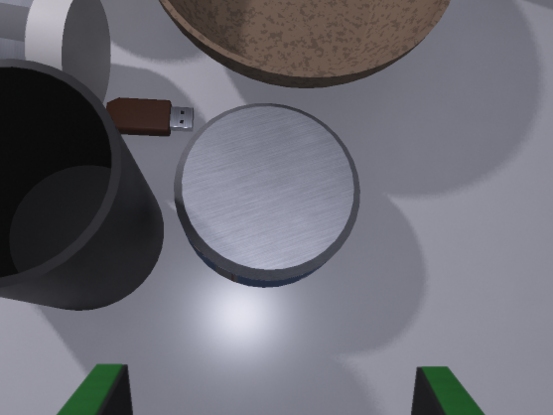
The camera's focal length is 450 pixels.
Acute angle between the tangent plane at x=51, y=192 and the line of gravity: 90°
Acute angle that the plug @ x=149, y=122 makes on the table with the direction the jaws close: 0°
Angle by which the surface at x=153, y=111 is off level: 0°
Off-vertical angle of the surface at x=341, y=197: 90°
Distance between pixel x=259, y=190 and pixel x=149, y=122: 76mm
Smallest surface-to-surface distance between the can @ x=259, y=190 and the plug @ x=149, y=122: 13mm
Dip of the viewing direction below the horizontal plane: 72°
